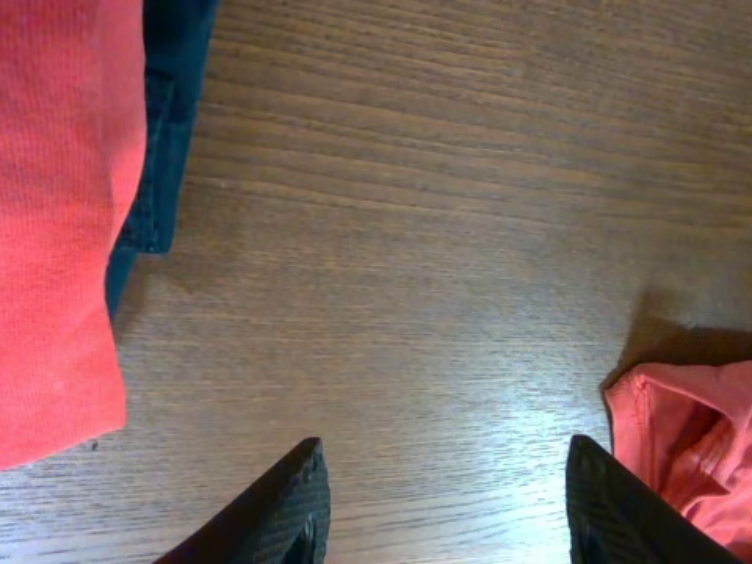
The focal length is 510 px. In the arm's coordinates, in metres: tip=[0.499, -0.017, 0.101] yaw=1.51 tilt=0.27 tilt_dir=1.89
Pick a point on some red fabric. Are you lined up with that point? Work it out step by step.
Red fabric: at (47, 118)
Where the gripper would land: (377, 273)
Gap right in the image ≈ -0.064 m
Gap up in the image ≈ 0.060 m
Image right, in the arm's axes = (cos(yaw), sin(yaw)) = (cos(1.51), sin(1.51)) = (0.061, 0.998)
Image up, in the arm's axes = (-sin(yaw), cos(yaw)) = (-0.998, 0.061)
Move = gap right * image right + gap up * image up = -0.064 * (0.061, 0.998) + 0.060 * (-0.998, 0.061) = (-0.064, -0.060) m
Target = tip + move = (0.499, -0.017) + (-0.064, -0.060) = (0.435, -0.077) m
Distance to move = sqrt((-0.064)^2 + (-0.060)^2) = 0.088 m
Lined up (within 0.02 m)? 0.088 >= 0.02, so no
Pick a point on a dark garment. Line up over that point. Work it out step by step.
Dark garment: at (162, 174)
Where the gripper would land: (377, 273)
Gap right in the image ≈ -0.062 m
Gap up in the image ≈ 0.042 m
Image right, in the arm's axes = (cos(yaw), sin(yaw)) = (cos(1.51), sin(1.51)) = (0.061, 0.998)
Image up, in the arm's axes = (-sin(yaw), cos(yaw)) = (-0.998, 0.061)
Move = gap right * image right + gap up * image up = -0.062 * (0.061, 0.998) + 0.042 * (-0.998, 0.061) = (-0.046, -0.059) m
Target = tip + move = (0.499, -0.017) + (-0.046, -0.059) = (0.453, -0.076) m
Distance to move = sqrt((-0.046)^2 + (-0.059)^2) = 0.075 m
Lined up before the move (within 0.02 m)? 0.075 >= 0.02, so no
